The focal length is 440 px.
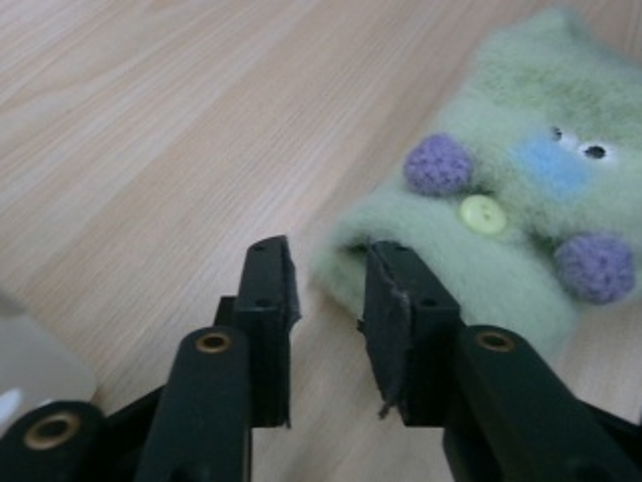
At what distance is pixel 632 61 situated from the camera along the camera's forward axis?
216mm

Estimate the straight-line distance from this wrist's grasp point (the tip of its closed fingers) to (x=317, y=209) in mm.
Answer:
47

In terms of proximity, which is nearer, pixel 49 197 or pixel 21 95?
pixel 49 197

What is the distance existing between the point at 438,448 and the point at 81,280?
119mm

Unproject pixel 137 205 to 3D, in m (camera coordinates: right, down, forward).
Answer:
(-0.065, -0.013, 0.151)

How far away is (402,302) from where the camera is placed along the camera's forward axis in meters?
0.075

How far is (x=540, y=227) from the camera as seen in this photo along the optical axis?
0.376 ft

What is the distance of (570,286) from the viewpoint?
0.107 metres

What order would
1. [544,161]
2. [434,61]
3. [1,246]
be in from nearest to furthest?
[544,161] → [1,246] → [434,61]

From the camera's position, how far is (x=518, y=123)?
4.81 inches

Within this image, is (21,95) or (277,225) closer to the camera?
(277,225)

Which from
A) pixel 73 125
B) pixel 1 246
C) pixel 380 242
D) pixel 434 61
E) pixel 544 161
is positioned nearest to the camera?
pixel 380 242

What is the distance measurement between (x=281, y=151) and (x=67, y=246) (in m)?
0.084

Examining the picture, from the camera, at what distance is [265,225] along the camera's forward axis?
152 millimetres

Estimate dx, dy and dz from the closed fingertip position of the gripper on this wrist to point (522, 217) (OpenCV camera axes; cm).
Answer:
(5.0, -1.4, 0.2)

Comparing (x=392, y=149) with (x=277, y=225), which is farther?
(x=392, y=149)

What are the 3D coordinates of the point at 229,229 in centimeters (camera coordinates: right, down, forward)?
(-3.2, -0.4, 14.9)

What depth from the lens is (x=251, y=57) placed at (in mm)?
195

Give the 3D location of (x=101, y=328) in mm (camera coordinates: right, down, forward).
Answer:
(-67, 26, 128)

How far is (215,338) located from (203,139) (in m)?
0.119

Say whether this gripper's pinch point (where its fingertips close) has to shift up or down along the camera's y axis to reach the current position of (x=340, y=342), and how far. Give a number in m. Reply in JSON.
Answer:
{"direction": "down", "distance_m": 0.023}

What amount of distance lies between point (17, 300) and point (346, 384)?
0.105 meters

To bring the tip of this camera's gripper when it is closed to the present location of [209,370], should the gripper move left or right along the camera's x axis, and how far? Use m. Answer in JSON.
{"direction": "left", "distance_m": 0.018}

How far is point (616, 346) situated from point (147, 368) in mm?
144

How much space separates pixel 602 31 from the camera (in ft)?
0.739

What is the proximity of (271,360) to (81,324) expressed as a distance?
0.086m

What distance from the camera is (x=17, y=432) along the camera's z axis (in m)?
0.051
